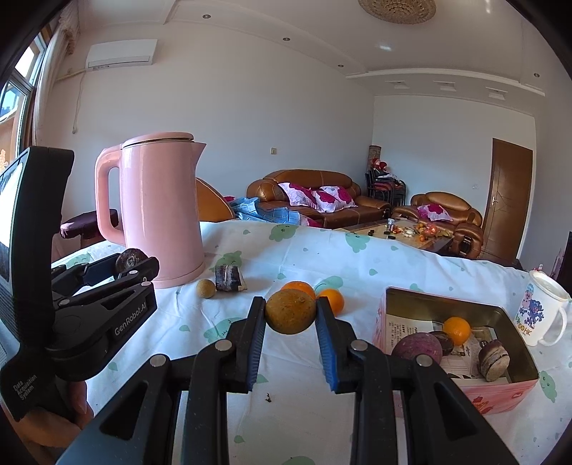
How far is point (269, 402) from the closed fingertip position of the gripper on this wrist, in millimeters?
99

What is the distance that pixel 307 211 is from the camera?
222.6 centimetres

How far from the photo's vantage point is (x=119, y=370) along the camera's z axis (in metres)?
0.14

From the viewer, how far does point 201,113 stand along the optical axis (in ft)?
6.69

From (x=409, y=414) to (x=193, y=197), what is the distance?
35.5 cm

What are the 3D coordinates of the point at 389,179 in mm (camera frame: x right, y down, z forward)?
(1897, -1247, 3670)

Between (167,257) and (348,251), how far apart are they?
29.1 centimetres

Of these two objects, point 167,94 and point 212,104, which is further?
point 212,104

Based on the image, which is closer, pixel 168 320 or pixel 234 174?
pixel 168 320

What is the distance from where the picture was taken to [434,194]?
317.3 centimetres

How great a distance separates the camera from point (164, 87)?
5.375 ft

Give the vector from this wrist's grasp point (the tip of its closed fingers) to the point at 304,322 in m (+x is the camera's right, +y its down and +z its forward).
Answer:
(0.007, 0.002, -0.022)

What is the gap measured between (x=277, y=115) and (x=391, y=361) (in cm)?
320.2

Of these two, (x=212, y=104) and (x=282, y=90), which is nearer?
(x=212, y=104)

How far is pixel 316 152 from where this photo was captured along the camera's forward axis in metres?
3.30

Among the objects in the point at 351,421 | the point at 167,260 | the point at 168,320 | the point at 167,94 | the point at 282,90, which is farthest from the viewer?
the point at 282,90

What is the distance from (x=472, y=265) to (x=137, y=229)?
569mm

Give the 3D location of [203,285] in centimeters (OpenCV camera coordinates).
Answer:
(-11.6, 5.3, 28.0)

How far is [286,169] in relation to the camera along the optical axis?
3.03 m

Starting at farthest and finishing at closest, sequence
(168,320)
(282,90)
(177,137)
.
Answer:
1. (282,90)
2. (177,137)
3. (168,320)

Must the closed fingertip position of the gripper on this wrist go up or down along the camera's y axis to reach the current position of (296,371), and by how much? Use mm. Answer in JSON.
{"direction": "down", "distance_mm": 83}

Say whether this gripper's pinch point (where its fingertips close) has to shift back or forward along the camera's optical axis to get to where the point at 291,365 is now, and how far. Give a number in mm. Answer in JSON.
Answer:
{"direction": "forward", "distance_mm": 65}

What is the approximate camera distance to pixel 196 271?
0.34 metres

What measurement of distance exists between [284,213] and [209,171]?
4.349 ft

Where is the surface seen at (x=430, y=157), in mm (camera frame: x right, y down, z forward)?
(2737, -1699, 3321)

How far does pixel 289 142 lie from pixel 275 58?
1.37m

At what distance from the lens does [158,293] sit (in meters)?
0.28
